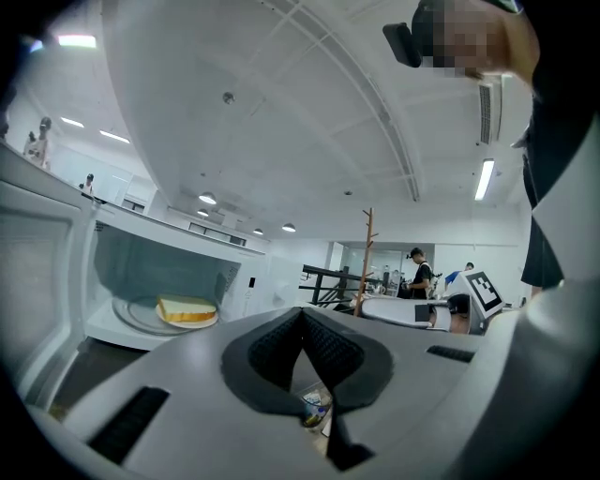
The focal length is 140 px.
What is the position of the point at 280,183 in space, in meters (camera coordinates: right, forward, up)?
(-0.578, 4.242, 1.806)

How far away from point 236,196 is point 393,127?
16.927 feet

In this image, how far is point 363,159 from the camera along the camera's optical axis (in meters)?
2.846

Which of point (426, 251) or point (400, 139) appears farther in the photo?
point (426, 251)

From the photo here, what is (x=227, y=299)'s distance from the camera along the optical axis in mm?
290

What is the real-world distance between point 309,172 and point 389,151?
2.006m

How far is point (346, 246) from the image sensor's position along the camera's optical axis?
512.6 cm

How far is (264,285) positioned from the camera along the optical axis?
28.5cm

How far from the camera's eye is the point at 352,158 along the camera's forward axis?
9.521 feet

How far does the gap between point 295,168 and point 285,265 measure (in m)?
3.804

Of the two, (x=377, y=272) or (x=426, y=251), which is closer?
(x=426, y=251)

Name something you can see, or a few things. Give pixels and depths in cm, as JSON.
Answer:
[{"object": "bread slice", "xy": [186, 309], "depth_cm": 24.6}]

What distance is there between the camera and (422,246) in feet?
10.518

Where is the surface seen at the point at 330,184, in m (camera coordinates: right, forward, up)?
(0.908, 3.928, 1.655)

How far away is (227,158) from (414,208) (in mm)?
5391

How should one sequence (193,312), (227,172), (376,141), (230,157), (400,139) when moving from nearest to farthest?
(193,312), (400,139), (376,141), (230,157), (227,172)

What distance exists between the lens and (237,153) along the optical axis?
3.130 m

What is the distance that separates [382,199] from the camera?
4.009m
